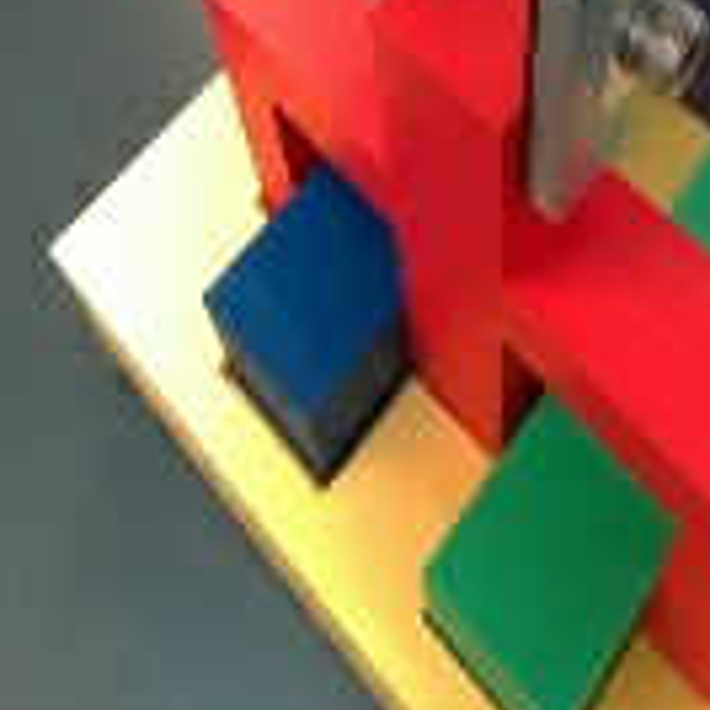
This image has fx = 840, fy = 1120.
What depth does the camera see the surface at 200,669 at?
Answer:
10.0 in.
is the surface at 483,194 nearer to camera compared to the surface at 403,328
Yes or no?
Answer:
Yes.
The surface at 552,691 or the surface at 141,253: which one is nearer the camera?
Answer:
The surface at 552,691.
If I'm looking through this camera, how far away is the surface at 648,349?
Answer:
5.8 in.
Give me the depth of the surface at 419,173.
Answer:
6.2 in.
